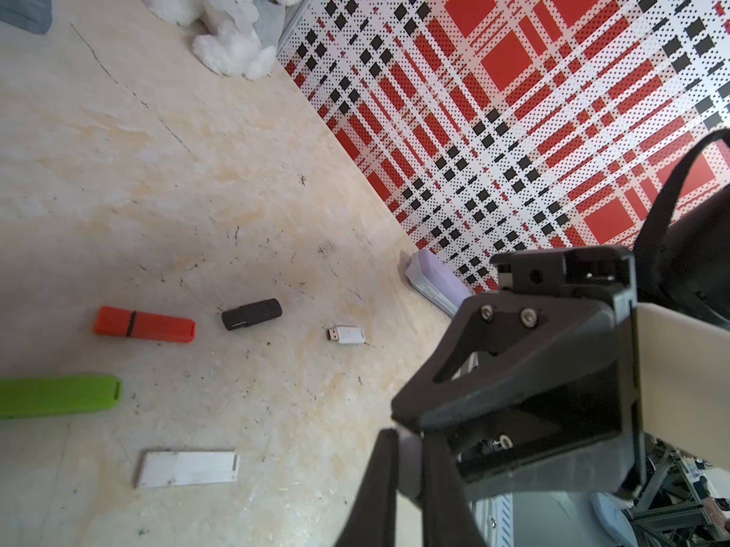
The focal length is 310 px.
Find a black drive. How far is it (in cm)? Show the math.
Location: (251, 313)
Endpoints: (223, 322), (280, 306)
Size in pixels = √((280 − 223)² + (322 − 306)²) = 59 px
Actual size ≈ 5.3 cm
Distance = focal length × actual size / size in pixels = 310 × 5.3 / 59 = 27.8 cm
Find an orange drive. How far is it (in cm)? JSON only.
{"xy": [143, 326], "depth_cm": 21.8}
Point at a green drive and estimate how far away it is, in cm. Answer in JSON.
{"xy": [43, 398], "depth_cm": 16.8}
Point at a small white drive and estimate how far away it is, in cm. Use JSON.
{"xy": [346, 335], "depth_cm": 36.9}
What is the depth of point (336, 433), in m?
0.301
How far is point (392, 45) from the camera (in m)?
0.627
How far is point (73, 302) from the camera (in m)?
0.202
